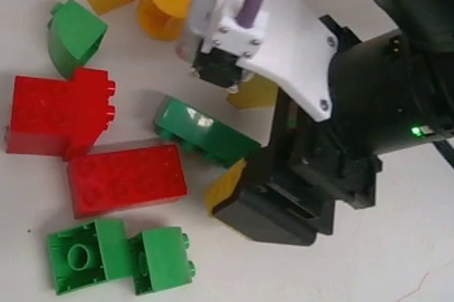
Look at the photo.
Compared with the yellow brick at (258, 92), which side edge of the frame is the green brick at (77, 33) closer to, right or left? Left
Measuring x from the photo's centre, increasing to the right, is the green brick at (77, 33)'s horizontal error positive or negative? Negative
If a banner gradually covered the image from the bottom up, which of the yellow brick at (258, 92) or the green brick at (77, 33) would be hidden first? The yellow brick
